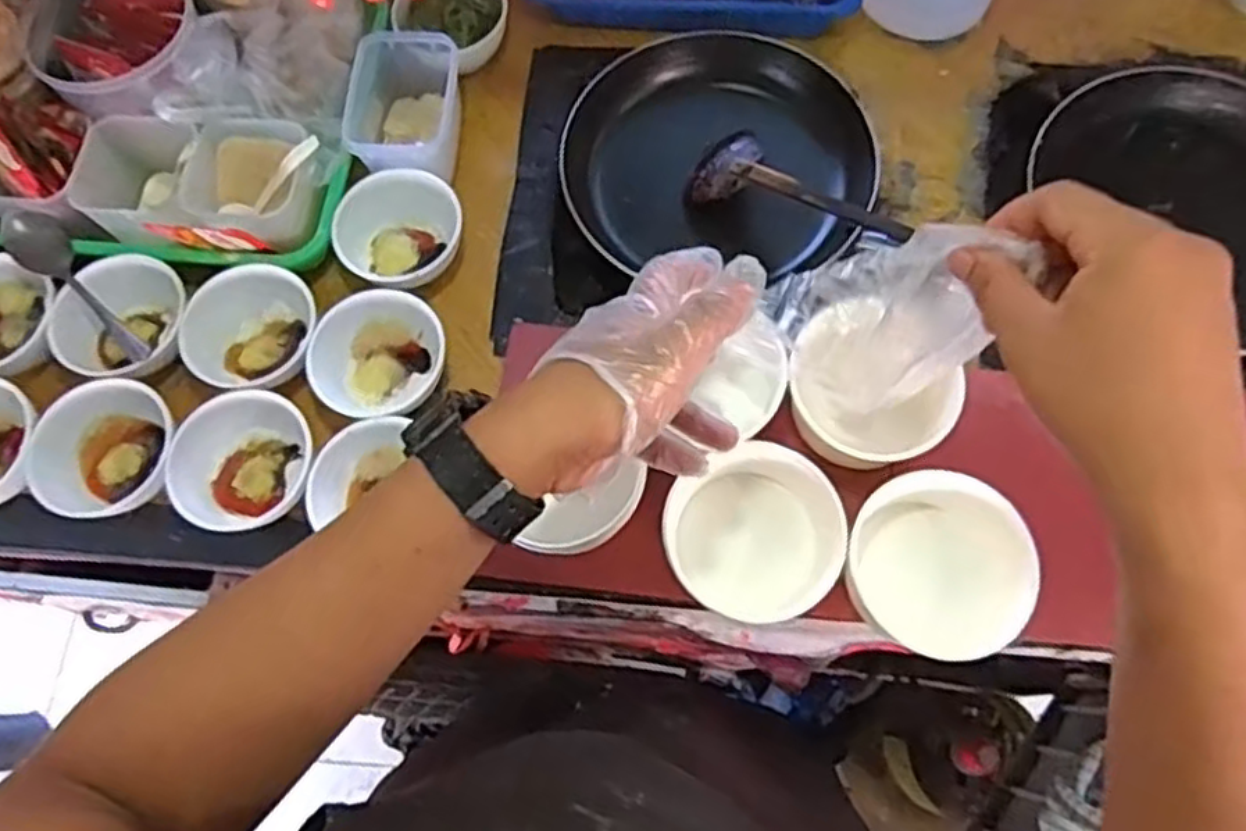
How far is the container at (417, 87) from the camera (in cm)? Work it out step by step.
Opposite edges: (396, 30), (396, 169)
Actual size ≈ 10.8 cm
Size in the image = 169 - 30 = 139 px
Focal length ≈ 870 px
Distance = focal length × actual size / size in the image = 870 × 10.8 / 139 = 67.6 cm
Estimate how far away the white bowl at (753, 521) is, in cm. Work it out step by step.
Opposite edges: (661, 532), (847, 532)
Actual size ≈ 11.8 cm
Size in the image = 847 - 661 = 186 px
Distance = focal length × actual size / size in the image = 870 × 11.8 / 186 = 55.2 cm
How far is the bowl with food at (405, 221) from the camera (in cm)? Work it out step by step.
Opposite edges: (331, 229), (462, 229)
Actual size ≈ 9.9 cm
Size in the image = 462 - 331 = 131 px
Distance = focal length × actual size / size in the image = 870 × 9.9 / 131 = 65.7 cm
